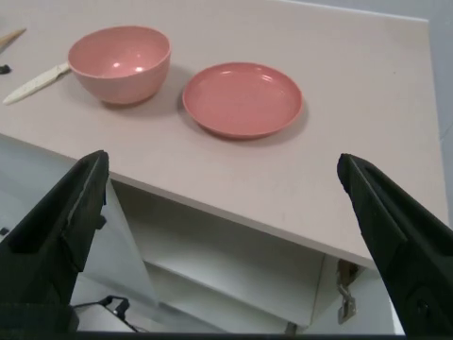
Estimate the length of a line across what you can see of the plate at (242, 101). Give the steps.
Physical size ≈ 18.6 cm
Edges: (182, 101), (302, 101)
Apparent size = 302 - 182 = 120 px
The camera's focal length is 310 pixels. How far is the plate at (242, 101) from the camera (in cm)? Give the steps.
Distance = focal length · physical size / apparent size = 310 · 18.6 / 120 = 48.0 cm
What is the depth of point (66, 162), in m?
0.436
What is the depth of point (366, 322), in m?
0.361
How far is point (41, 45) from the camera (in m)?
0.634
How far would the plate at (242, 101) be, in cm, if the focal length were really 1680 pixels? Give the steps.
Distance = focal length · physical size / apparent size = 1680 · 18.6 / 120 = 260.4 cm
